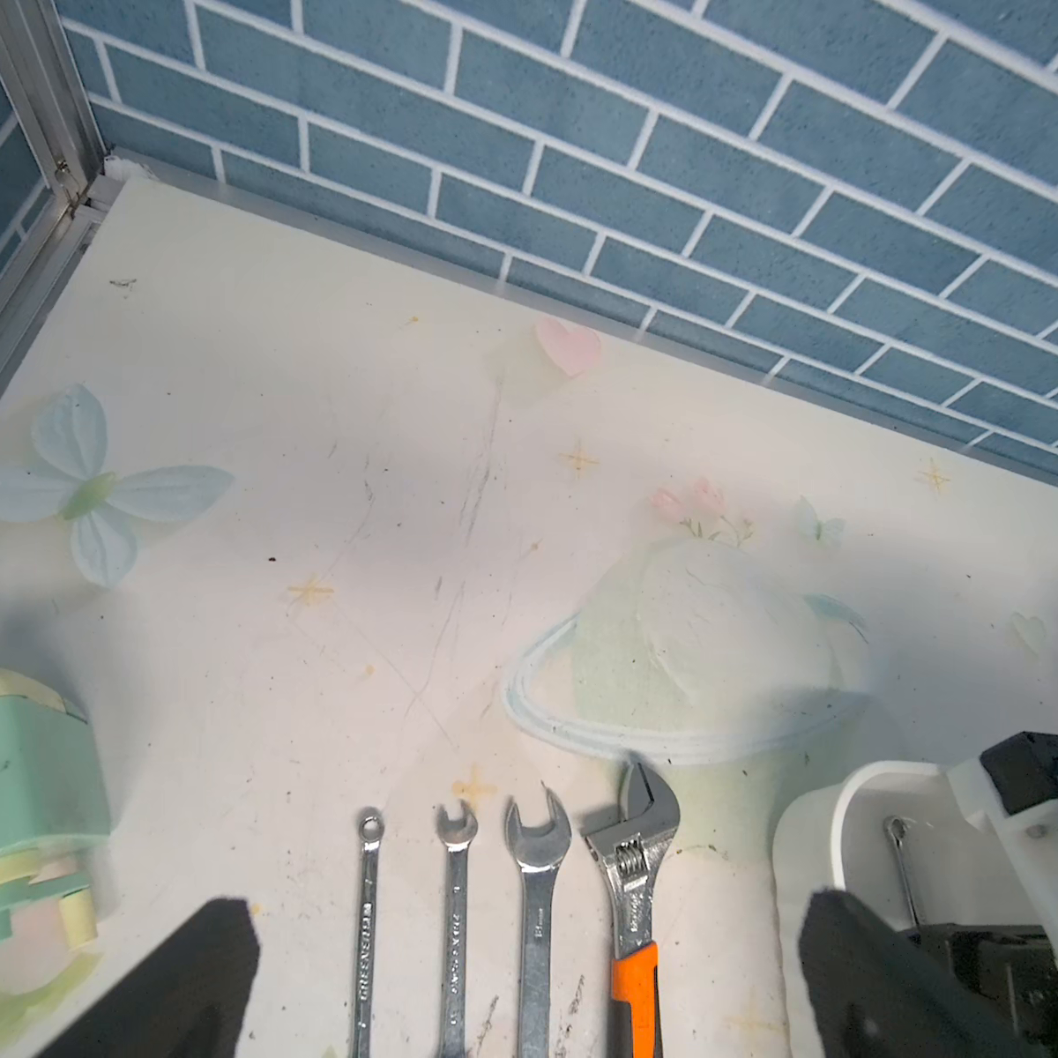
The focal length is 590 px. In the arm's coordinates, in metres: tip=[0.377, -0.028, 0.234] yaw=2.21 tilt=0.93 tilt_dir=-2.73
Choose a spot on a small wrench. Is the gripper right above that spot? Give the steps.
Small wrench: at (371, 828)
Where the gripper would land: (394, 870)
Offset right in the picture ≈ -0.012 m
Offset up in the picture ≈ 0.018 m
Picture right, in the arm's axes = (cos(yaw), sin(yaw)) = (cos(2.21), sin(2.21)) = (-0.597, 0.803)
Picture up, in the arm's axes = (-sin(yaw), cos(yaw)) = (-0.803, -0.597)
Move = offset right * picture right + offset up * picture up = -0.012 * (-0.597, 0.803) + 0.018 * (-0.803, -0.597) = (-0.007, -0.020) m
Target = tip + move = (0.377, -0.028) + (-0.007, -0.020) = (0.370, -0.048) m
Length of the move = sqrt((-0.007)^2 + (-0.020)^2) = 0.021 m
Lined up (within 0.02 m)? 0.021 >= 0.02, so no
